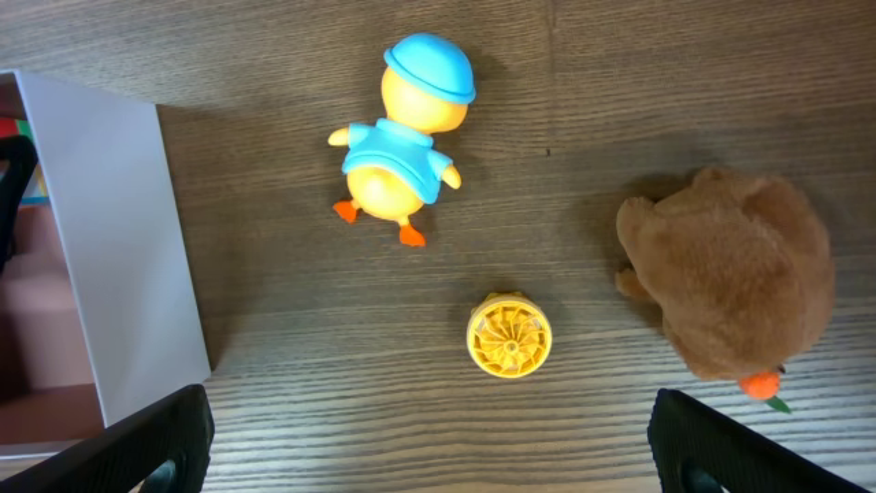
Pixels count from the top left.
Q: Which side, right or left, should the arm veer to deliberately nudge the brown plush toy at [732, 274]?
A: right
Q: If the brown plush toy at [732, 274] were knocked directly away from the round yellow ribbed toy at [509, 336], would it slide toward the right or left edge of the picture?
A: right
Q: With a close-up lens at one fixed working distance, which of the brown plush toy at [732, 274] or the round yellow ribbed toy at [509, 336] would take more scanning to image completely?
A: the brown plush toy
